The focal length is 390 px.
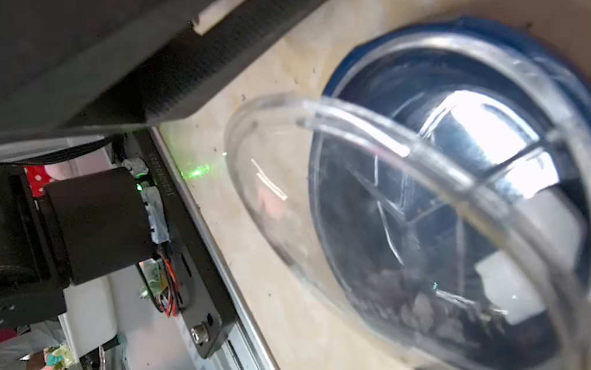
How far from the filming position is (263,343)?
0.676ft

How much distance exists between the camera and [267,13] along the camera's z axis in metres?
0.09

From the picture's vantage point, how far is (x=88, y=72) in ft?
0.20

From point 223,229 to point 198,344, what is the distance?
95 mm

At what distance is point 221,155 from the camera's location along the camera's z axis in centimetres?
19.4

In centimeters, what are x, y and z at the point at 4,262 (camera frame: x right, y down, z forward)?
(-14.3, 3.6, 19.0)

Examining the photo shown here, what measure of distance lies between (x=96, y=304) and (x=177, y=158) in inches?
16.20

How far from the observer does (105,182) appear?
0.812 feet

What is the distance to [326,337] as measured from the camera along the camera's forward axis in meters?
0.16

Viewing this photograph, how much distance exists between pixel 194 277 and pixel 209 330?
0.102 ft

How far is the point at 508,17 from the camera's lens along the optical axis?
8.0cm

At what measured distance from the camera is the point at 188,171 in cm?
23.2

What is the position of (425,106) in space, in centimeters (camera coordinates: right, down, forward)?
(2.8, -1.6, 8.7)

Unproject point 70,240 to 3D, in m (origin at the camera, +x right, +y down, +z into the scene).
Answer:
(-0.131, 0.030, 0.226)

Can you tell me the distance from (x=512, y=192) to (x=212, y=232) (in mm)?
174

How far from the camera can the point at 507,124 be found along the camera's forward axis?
0.245 ft

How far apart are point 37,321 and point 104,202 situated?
0.07 m
